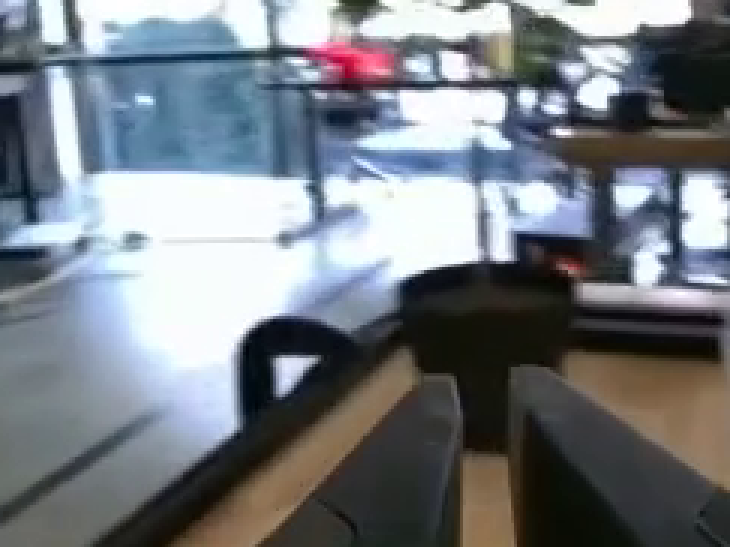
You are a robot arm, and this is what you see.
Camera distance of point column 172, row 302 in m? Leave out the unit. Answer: 3.78
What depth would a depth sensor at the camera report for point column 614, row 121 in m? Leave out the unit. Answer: 2.01
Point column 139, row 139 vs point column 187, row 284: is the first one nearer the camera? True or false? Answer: false
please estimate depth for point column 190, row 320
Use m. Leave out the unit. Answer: 3.56
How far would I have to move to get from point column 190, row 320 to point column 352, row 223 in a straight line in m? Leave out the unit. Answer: 1.13
